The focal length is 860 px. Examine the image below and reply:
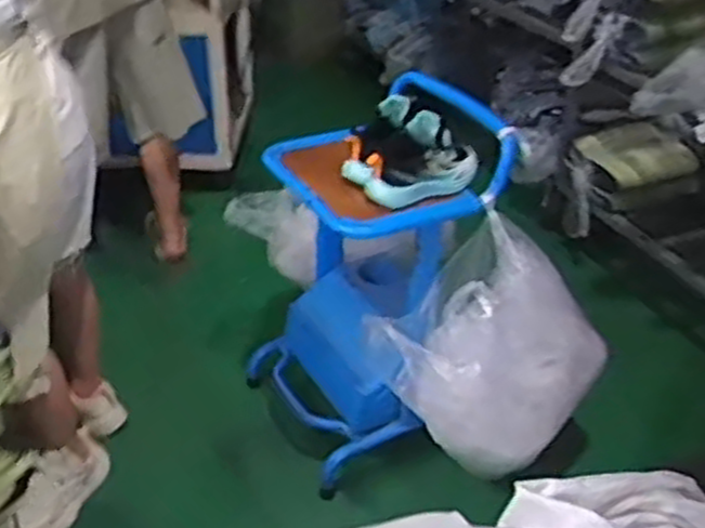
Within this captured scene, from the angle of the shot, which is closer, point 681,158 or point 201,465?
point 201,465

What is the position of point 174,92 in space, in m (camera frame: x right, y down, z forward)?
(-0.432, -0.417, 2.084)

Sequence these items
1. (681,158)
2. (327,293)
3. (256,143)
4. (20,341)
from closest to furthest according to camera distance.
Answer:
1. (20,341)
2. (327,293)
3. (681,158)
4. (256,143)

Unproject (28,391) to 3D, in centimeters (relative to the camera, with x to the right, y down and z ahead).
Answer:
(-52.9, 20.8, 139.0)

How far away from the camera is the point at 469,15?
2.371 m

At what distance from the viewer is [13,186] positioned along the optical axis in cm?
130.5

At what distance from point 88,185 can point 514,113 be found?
1.204 meters

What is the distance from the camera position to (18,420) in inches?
53.51

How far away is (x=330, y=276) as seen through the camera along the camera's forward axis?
5.591 feet

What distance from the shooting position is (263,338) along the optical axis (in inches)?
93.89

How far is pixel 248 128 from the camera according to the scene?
8.122ft

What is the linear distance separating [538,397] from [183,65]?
3.944 ft

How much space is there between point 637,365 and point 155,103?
1239mm

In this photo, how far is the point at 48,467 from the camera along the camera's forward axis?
4.752 ft

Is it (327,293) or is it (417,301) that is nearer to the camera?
(417,301)

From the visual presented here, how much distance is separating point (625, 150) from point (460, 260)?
2.602ft

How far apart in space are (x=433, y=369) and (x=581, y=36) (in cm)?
89.5

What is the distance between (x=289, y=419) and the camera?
5.378 ft

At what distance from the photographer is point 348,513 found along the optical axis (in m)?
1.585

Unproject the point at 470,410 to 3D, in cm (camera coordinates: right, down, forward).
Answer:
(18.0, 22.4, 132.9)

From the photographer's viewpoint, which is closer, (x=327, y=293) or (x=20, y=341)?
(x=20, y=341)

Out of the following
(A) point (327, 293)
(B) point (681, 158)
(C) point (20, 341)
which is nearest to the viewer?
(C) point (20, 341)

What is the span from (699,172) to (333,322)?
0.869 m
